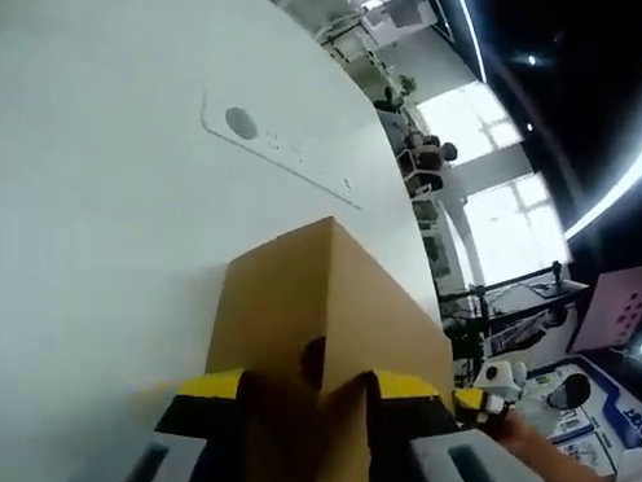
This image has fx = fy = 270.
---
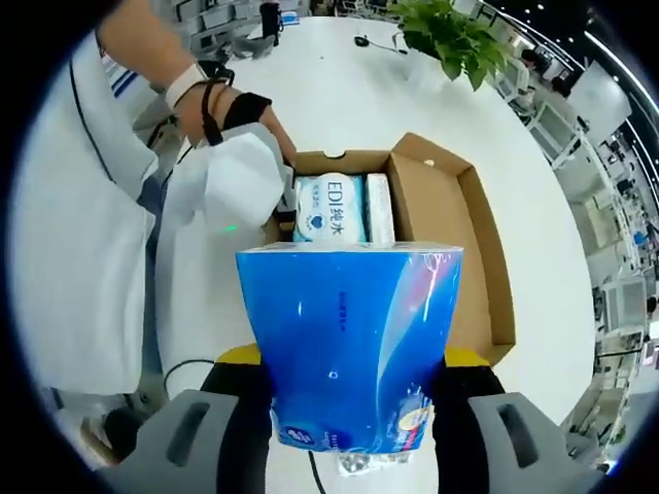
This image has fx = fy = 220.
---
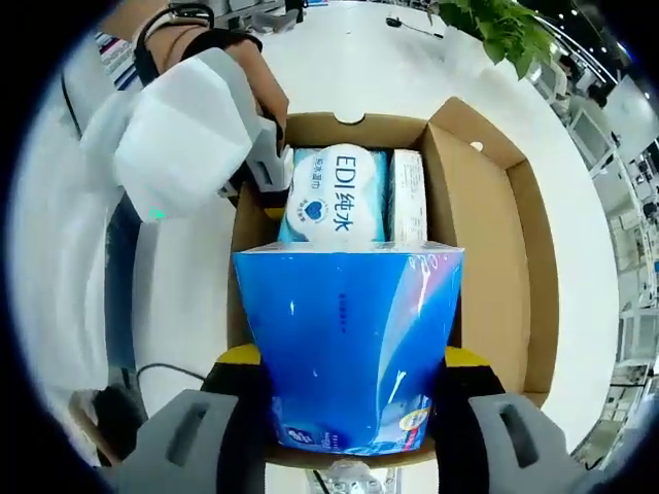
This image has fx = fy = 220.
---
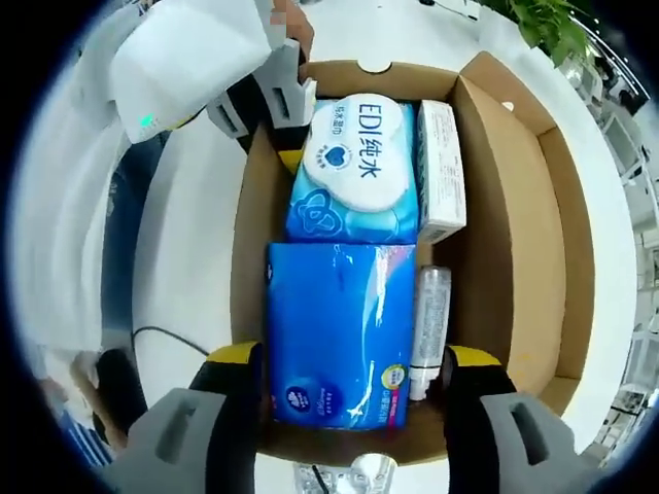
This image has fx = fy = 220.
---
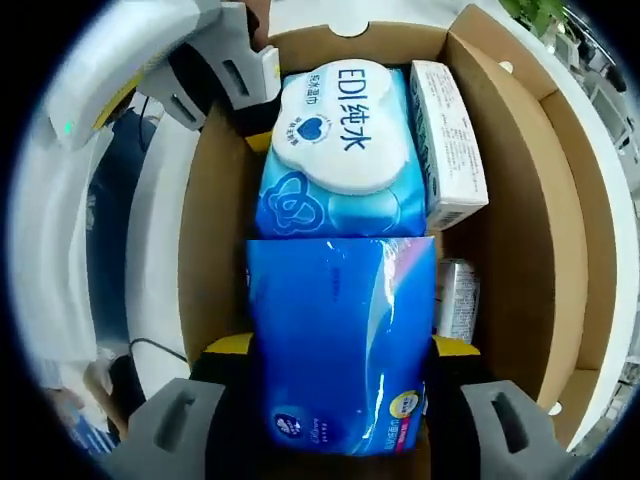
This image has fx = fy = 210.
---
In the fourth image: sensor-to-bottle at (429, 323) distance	15 centimeters
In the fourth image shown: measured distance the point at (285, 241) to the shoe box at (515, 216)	16 centimeters
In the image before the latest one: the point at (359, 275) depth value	13 centimeters
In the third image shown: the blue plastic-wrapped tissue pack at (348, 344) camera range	7 centimeters
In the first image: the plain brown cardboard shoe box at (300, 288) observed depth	12 centimeters
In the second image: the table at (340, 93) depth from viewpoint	44 centimeters
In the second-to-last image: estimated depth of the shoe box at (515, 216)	11 centimeters
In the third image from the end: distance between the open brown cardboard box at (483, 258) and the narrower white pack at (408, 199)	8 centimeters
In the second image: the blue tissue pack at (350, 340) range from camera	7 centimeters
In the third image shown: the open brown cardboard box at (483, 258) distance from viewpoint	15 centimeters
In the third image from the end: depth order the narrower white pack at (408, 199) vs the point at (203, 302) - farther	the point at (203, 302)
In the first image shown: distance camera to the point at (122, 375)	10 centimeters
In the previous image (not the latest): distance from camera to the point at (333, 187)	14 centimeters
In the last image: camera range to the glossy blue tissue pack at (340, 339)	9 centimeters
